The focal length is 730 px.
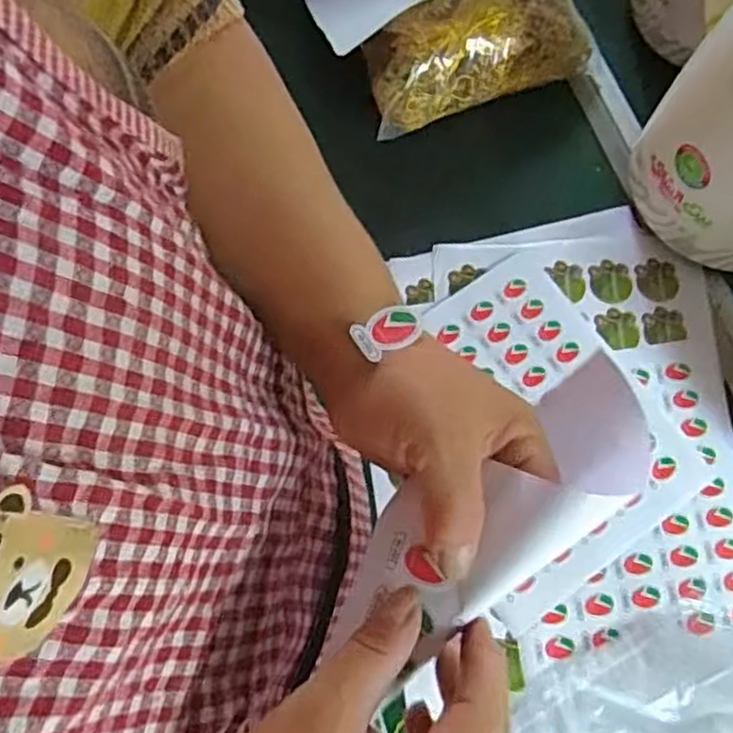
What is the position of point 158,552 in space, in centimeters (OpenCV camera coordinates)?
(-6.3, 5.6, 23.5)

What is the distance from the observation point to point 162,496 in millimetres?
234

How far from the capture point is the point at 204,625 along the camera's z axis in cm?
27.7

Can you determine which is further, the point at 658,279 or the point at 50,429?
the point at 658,279

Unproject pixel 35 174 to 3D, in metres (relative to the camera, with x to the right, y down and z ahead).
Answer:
(-0.089, -0.053, 0.206)

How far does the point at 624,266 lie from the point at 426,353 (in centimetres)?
35.2

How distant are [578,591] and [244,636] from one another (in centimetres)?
28.4

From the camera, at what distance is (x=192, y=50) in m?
0.313

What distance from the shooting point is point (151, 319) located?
0.765 ft

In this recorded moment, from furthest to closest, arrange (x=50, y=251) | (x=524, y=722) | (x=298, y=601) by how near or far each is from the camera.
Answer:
1. (x=524, y=722)
2. (x=298, y=601)
3. (x=50, y=251)

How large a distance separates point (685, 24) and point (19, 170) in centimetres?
58.0

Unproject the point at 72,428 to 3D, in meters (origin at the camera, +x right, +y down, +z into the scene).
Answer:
(-0.080, 0.016, 0.211)

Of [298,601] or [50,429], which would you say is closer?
[50,429]

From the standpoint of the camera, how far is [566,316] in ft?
1.863

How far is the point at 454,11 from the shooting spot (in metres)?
0.578

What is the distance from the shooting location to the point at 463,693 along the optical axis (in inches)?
10.46

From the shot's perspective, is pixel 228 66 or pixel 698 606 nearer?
pixel 228 66

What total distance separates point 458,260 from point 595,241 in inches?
4.58

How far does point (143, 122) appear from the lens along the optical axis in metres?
0.257

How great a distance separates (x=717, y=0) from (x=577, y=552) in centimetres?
42.6

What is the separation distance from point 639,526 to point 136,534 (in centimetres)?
39.5

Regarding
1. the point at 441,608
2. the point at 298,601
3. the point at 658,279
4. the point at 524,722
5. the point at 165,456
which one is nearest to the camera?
the point at 165,456

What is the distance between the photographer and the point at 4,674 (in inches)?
7.85
